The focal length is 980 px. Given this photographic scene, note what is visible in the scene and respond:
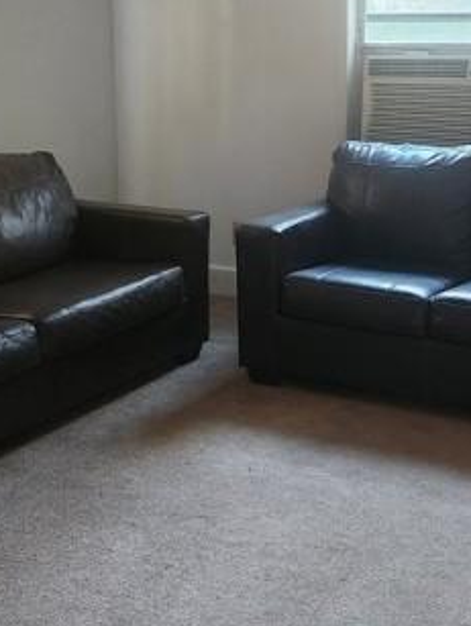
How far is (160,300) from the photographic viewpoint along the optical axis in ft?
12.3

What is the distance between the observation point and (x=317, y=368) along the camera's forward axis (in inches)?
147

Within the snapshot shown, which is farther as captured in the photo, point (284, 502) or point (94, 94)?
point (94, 94)

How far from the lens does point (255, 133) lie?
4851mm

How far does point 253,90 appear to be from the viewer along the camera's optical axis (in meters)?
4.79

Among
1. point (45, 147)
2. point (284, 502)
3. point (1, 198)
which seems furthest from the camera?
point (45, 147)

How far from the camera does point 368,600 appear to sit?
2445 mm

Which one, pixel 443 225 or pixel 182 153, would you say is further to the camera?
pixel 182 153

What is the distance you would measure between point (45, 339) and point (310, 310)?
1.00m

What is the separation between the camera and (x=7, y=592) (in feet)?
8.23

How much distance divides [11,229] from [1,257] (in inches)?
5.2

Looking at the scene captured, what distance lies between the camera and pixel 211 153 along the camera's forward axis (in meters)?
5.01

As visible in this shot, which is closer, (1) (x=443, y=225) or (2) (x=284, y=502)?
(2) (x=284, y=502)

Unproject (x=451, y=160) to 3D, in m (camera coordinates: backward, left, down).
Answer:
(-3.93, -0.88, -0.62)

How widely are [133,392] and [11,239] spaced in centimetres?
75

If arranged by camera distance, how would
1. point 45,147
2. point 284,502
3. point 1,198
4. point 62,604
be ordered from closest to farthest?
point 62,604 < point 284,502 < point 1,198 < point 45,147

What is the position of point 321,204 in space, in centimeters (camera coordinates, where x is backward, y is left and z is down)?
(-413, -36, -46)

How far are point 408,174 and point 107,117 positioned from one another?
1909mm

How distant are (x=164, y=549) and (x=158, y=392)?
117cm

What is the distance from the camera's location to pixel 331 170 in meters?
4.43

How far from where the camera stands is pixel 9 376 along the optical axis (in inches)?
123

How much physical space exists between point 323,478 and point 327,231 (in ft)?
4.14

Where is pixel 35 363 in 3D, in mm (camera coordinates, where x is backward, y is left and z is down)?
(-3222, 644, 157)
